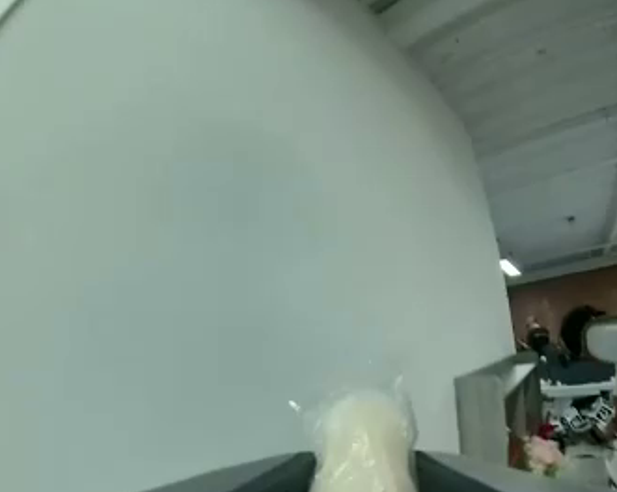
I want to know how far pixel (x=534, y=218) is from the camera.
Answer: Approx. 2.917 m.
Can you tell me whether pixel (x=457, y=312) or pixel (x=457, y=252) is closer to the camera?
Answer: Pixel (x=457, y=312).
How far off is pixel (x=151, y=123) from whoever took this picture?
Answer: Approx. 0.340 m.
